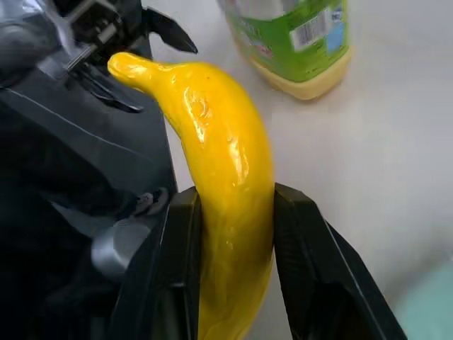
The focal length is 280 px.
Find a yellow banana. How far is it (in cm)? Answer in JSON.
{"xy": [211, 112], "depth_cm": 8.5}
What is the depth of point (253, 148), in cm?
8.2
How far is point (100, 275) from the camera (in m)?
0.401
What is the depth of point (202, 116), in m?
0.086
